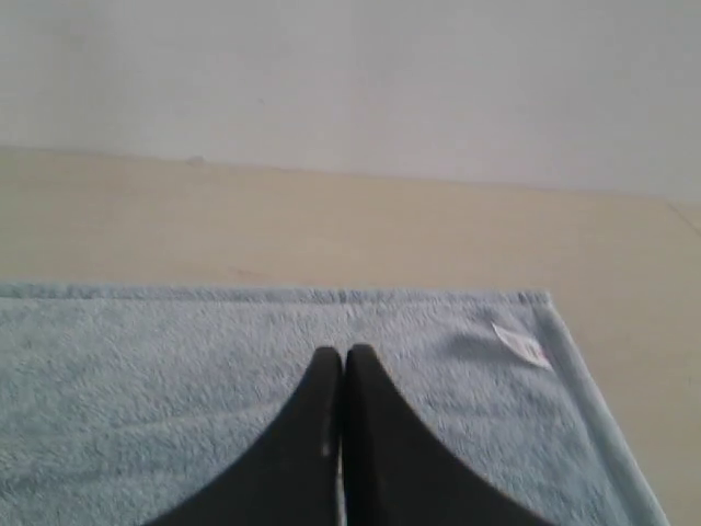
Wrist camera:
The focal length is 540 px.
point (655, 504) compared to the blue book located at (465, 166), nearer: no blue book visible
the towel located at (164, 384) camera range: 0.358 meters
